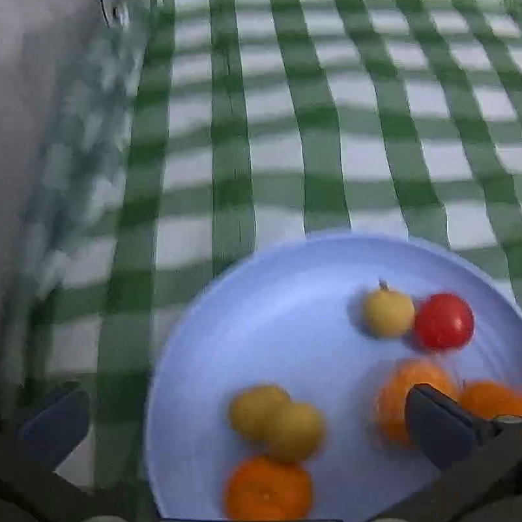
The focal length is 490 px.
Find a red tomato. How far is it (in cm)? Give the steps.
Position in the image: (444, 321)
Edge pixels: (437, 352), (452, 292)
Size in pixels = sqrt((452 - 437)^2 + (352 - 292)^2) = 62 px
Physical size ≈ 3.0 cm
Distance from the camera = focal length * physical size / size in pixels = 490 * 3.0 / 62 = 23.7 cm
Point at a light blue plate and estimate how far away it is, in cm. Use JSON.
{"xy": [264, 305], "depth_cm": 24.5}
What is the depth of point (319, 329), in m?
0.242
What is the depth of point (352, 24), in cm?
39.0
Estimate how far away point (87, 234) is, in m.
0.281
